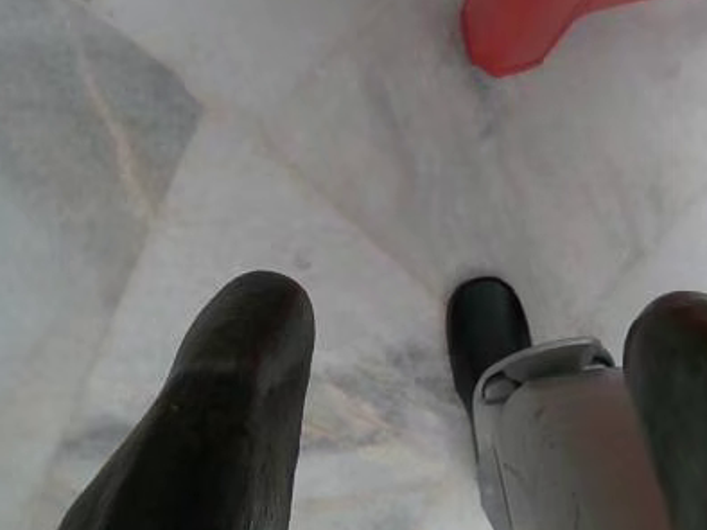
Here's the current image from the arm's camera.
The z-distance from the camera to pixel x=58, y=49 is 653 mm.
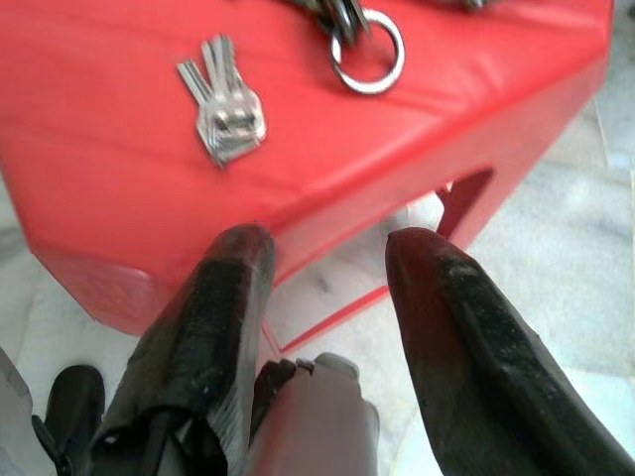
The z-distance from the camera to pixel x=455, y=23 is 146 mm.
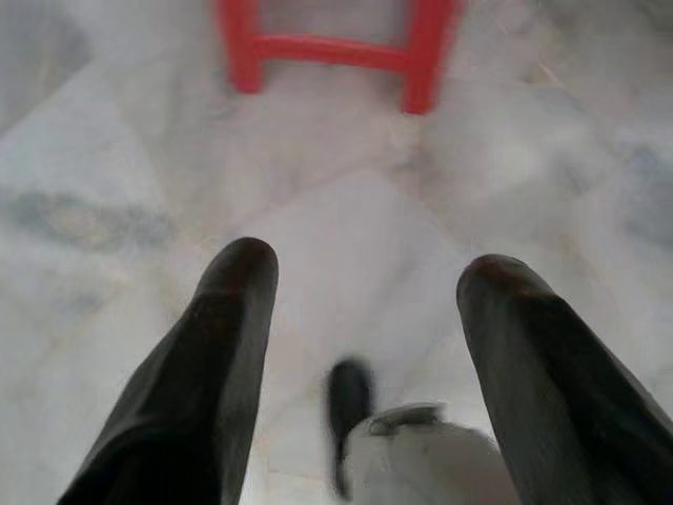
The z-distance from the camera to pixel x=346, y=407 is 588 mm.
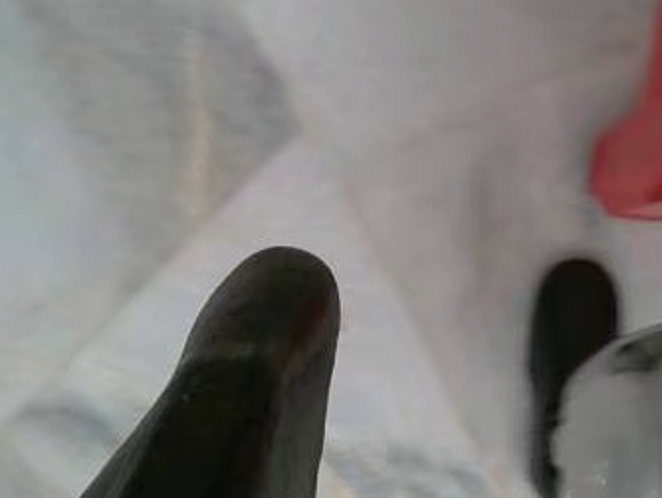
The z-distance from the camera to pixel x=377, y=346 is 634 mm.
